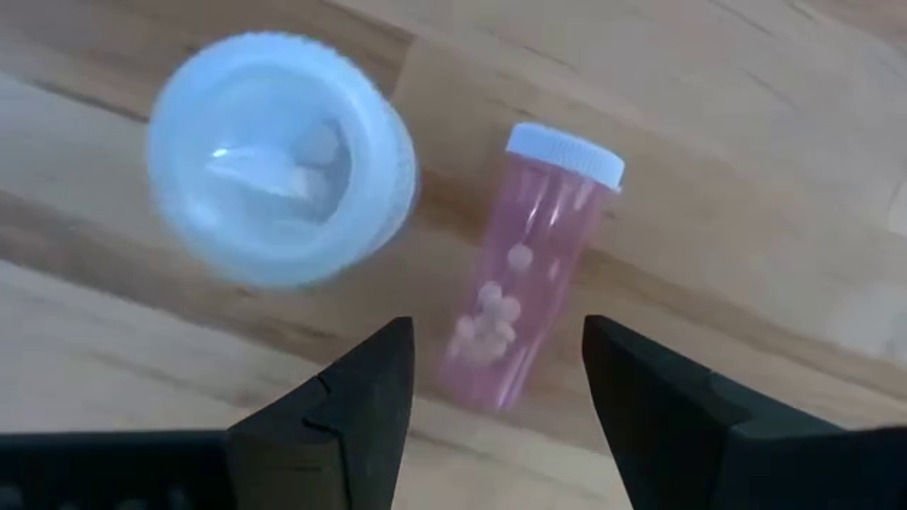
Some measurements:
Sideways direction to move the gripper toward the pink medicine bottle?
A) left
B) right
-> B) right
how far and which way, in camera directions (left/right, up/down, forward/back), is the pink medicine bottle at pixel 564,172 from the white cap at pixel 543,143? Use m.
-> 0.007m to the right, 0.005m down, 0.011m forward
